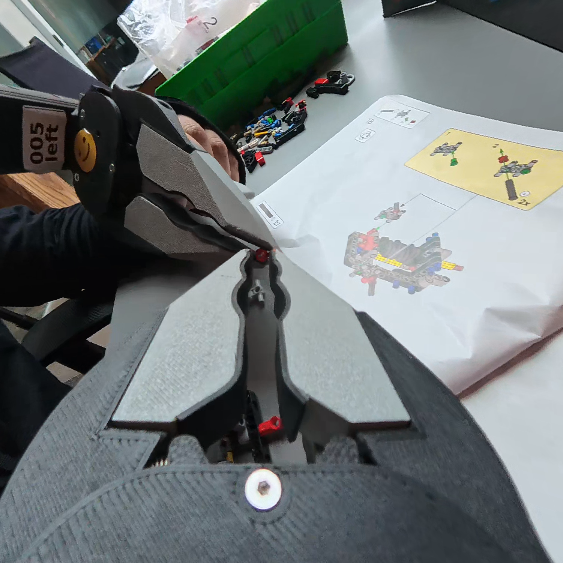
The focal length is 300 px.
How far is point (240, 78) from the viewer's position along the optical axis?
1.433ft

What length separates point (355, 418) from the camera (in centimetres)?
6.6

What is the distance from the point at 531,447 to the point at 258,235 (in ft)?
0.49

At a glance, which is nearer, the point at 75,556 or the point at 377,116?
the point at 75,556

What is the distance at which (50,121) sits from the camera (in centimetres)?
17.4

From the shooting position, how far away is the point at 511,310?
159 millimetres

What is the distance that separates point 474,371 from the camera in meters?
0.15

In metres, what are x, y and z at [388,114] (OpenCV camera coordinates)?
(0.105, -0.167, 0.309)

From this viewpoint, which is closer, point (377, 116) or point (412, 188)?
point (412, 188)

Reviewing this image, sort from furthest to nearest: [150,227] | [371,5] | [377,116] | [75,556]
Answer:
[371,5] > [377,116] > [150,227] > [75,556]

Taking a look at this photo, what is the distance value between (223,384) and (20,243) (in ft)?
1.40

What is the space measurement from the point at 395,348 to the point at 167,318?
0.07 meters

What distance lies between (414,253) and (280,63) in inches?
15.14

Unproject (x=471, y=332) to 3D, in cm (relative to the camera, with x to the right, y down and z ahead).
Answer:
(9.6, 2.6, 16.1)

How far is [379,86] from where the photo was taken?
344 millimetres

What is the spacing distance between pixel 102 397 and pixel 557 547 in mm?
169

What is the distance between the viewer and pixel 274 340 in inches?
9.02

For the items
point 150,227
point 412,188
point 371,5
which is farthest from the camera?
point 371,5

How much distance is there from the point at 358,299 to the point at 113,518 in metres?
0.18

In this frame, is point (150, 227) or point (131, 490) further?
point (150, 227)

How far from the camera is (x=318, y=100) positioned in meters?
0.40

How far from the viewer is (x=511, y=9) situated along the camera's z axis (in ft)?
0.92

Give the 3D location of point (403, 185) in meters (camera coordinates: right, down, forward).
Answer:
(0.096, -0.076, 0.248)
